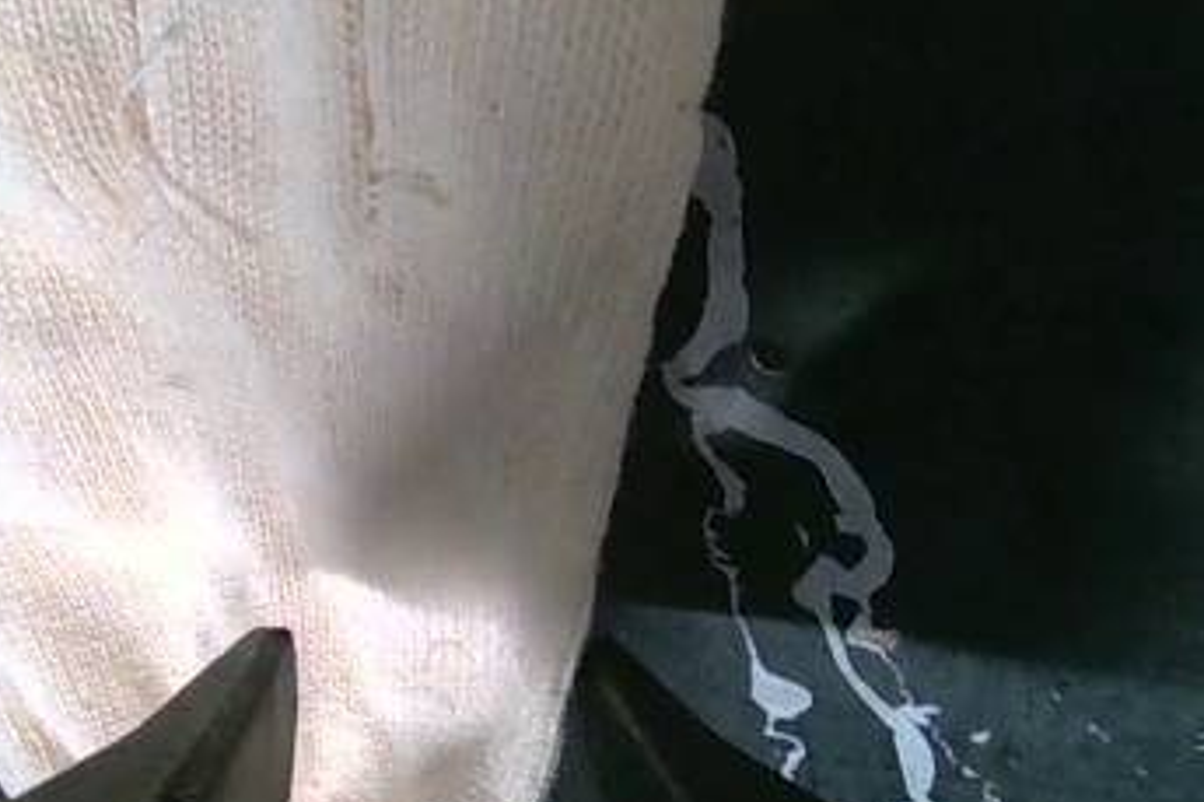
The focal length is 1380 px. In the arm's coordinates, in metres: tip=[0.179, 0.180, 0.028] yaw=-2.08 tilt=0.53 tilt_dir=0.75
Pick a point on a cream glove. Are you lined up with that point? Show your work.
Cream glove: at (187, 22)
Where the gripper would land: (427, 657)
Error right in the image ~ -0.024 m
Error up in the image ~ 0.064 m
Image right, in the arm's axes = (cos(yaw), sin(yaw)) = (cos(-2.08), sin(-2.08)) = (-0.487, -0.873)
Image up, in the arm's axes = (-sin(yaw), cos(yaw)) = (0.873, -0.487)
Move = error right * image right + error up * image up = -0.024 * (-0.487, -0.873) + 0.064 * (0.873, -0.487) = (0.068, -0.010) m
New position = tip + move = (0.179, 0.180) + (0.068, -0.010) = (0.247, 0.170) m
Distance to move = sqrt(0.068**2 + (-0.010)**2) = 0.069 m
Lined up (within 0.02 m)? 0.069 >= 0.02, so no
